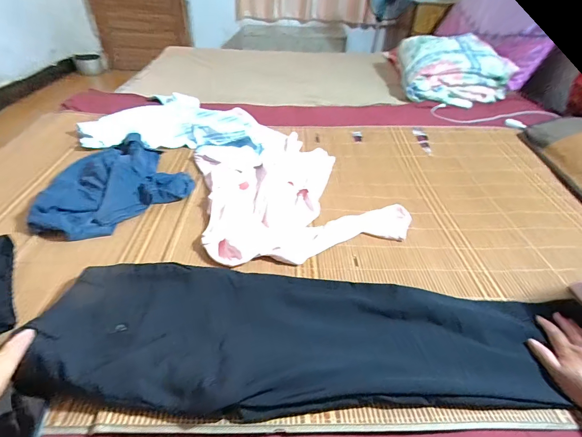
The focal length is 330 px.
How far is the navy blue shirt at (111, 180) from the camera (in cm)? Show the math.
Opposite edges: (27, 222), (160, 158)
Real size ≈ 35.7 cm
Apparent size = √((160 - 27)² + (222 - 158)²) = 148 px
Depth = focal length × real size / apparent size = 330 × 35.7 / 148 = 79.6 cm
